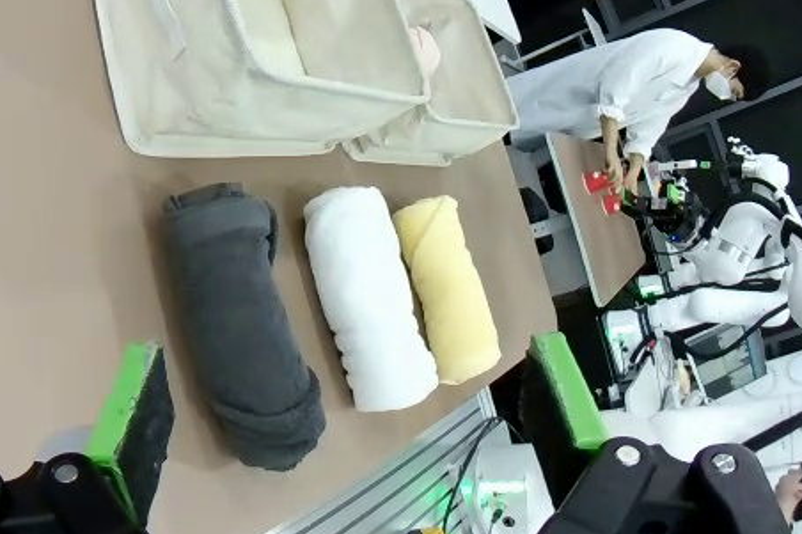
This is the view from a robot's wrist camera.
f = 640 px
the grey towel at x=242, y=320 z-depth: 42.7 centimetres
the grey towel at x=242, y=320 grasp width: 7.8 centimetres
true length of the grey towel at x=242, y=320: 21.0 centimetres
